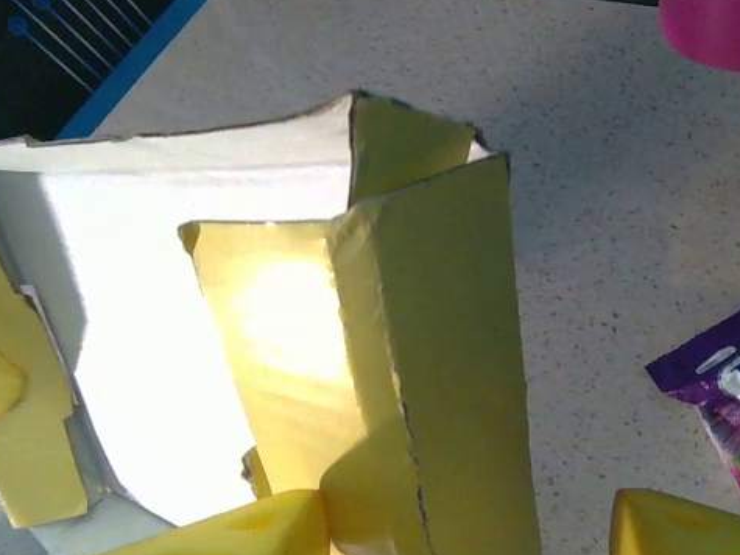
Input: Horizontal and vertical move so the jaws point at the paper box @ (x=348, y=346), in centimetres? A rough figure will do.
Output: Left by 1 centimetre, then up by 3 centimetres.
